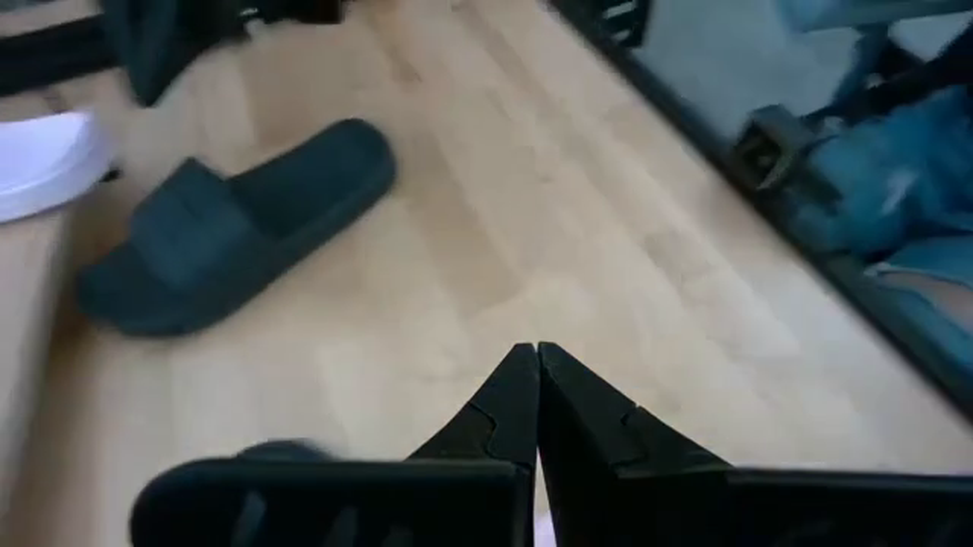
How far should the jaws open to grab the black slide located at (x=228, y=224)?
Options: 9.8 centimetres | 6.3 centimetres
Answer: 9.8 centimetres
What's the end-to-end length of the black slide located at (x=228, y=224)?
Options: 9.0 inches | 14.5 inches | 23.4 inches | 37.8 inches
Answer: 9.0 inches
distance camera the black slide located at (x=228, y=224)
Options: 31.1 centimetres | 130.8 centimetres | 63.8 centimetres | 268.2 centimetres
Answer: 31.1 centimetres
